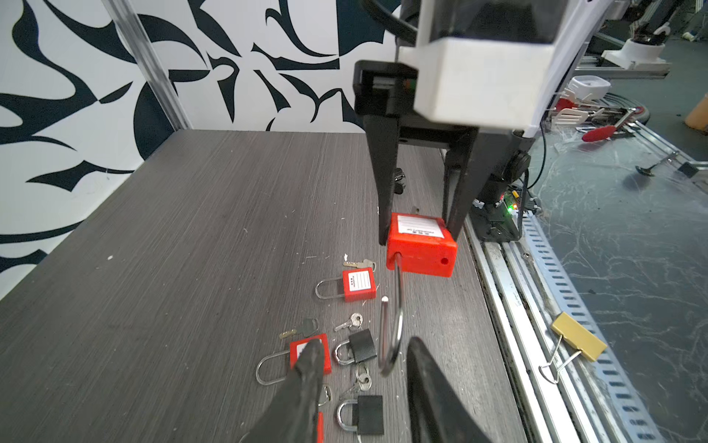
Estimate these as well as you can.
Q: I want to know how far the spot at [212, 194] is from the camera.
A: ~51.4 centimetres
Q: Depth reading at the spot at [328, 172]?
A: ~56.5 centimetres
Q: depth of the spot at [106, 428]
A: ~26.6 centimetres
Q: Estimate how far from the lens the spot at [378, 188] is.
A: ~16.2 centimetres
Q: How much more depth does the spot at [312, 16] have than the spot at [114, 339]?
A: ~23.8 centimetres
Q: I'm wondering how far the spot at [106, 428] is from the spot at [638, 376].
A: ~60.6 centimetres
